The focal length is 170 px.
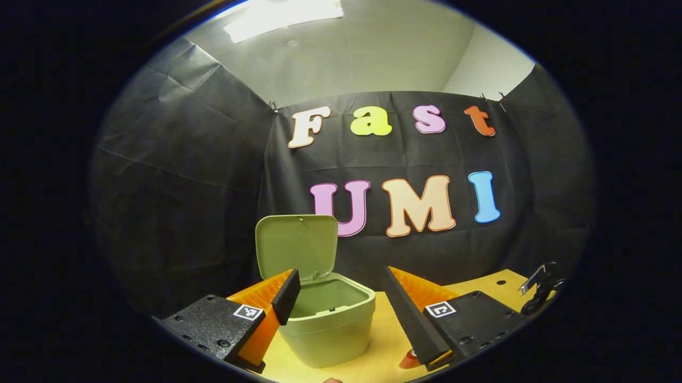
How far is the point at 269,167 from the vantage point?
92.4cm

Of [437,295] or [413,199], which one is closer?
[437,295]

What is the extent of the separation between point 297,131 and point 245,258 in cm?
86.0

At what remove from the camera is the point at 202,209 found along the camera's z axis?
0.474 meters

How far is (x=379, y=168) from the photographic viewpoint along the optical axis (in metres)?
0.770

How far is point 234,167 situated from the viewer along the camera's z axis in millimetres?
666

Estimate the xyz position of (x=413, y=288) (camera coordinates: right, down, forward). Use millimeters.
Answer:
(52, 77, 94)

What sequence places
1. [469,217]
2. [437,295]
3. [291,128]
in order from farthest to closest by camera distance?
[291,128]
[469,217]
[437,295]

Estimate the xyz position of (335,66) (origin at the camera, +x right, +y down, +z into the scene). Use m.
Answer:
(-0.053, -1.535, 1.310)

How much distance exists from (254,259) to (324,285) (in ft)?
1.890

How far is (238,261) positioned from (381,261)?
0.672m

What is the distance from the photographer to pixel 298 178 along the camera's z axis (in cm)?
86.1

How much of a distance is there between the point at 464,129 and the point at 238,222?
1289mm

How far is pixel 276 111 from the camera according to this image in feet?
3.335

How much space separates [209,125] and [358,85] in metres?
1.884

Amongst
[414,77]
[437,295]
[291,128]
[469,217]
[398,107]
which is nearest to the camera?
[437,295]

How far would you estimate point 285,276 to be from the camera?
0.409 ft

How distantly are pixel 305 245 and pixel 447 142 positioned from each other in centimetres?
83.4

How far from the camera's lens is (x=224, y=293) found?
46.4 centimetres

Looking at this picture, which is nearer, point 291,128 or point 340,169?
point 340,169

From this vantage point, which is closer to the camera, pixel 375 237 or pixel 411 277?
pixel 411 277

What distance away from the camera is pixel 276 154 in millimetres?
931

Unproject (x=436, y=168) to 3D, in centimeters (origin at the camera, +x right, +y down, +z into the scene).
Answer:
(45.0, -13.0, 69.3)
